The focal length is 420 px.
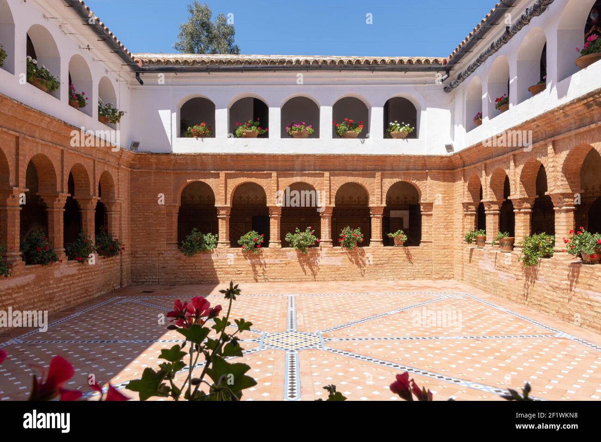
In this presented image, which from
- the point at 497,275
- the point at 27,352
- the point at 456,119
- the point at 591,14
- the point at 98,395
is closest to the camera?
the point at 98,395

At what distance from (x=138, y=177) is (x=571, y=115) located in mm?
12757

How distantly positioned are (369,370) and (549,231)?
11.3 meters

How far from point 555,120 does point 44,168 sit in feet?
39.2

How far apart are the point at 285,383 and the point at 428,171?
11210mm

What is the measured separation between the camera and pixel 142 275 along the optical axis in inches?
579

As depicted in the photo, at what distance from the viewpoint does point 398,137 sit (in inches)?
595

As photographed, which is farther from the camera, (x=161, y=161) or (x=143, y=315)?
(x=161, y=161)

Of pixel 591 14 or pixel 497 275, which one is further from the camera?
pixel 497 275

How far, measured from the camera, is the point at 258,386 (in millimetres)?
5551

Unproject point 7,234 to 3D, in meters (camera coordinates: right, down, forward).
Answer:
(-6.08, 0.28, 8.80)

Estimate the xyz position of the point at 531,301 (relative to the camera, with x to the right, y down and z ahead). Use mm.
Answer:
(5798, 2022, 10633)

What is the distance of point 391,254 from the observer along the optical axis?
49.8ft

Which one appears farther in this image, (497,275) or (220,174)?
(220,174)

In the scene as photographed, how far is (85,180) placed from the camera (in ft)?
39.6

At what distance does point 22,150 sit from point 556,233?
39.4 feet

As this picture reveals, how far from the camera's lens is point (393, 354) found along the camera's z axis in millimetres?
7016

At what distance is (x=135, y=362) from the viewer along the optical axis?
21.6 feet

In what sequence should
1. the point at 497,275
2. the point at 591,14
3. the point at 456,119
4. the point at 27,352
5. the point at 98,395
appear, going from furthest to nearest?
the point at 456,119, the point at 497,275, the point at 591,14, the point at 27,352, the point at 98,395

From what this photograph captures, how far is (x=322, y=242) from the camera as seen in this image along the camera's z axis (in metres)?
15.2

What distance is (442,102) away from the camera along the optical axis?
1503 centimetres

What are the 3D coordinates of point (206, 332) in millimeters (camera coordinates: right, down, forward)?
(-346, 413, 1568)
